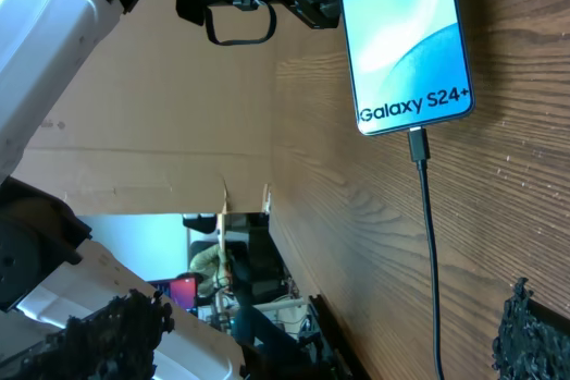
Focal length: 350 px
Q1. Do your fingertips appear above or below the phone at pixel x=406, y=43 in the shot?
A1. The fingertips appear below the phone at pixel x=406, y=43 in the shot.

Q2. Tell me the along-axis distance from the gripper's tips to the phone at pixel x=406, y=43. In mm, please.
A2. 170 mm more.

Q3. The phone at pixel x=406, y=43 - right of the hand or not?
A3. Yes

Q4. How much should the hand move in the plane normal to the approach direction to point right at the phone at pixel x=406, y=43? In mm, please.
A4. You'd move 45 mm right and 59 mm up.

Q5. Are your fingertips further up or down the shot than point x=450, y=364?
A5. In the shot, the fingertips appear further up.

